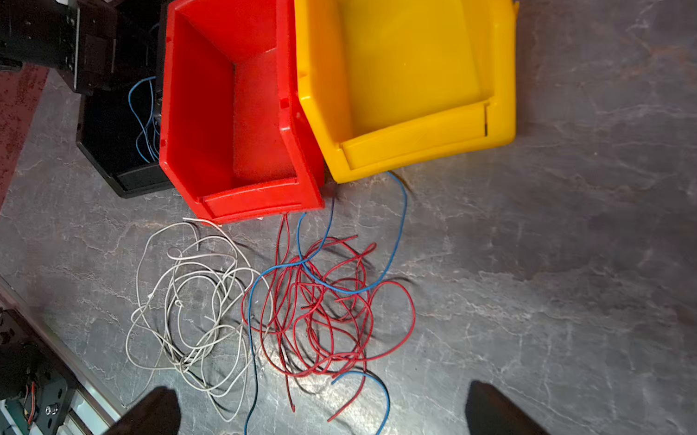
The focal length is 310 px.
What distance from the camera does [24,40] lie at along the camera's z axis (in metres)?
0.21

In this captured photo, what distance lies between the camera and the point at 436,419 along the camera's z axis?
0.22 meters

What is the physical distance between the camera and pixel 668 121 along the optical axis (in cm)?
20.6

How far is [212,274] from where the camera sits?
0.30 metres

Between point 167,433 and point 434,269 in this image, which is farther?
point 434,269

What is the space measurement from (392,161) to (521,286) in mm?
113

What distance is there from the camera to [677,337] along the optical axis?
187 mm

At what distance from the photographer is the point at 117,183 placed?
309 mm

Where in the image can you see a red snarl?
[313,310]

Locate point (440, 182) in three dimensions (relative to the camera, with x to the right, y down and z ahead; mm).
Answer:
(67, -24, 242)

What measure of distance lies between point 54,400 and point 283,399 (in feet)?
1.03

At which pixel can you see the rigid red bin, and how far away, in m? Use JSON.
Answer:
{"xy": [244, 203], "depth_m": 0.253}

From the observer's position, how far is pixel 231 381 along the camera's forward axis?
272 millimetres

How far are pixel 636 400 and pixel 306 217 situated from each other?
9.26 inches

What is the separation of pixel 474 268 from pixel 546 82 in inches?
5.06

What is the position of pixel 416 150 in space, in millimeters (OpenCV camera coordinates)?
(44, -42, 216)

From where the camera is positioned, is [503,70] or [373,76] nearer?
[503,70]

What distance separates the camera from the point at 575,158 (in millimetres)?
218
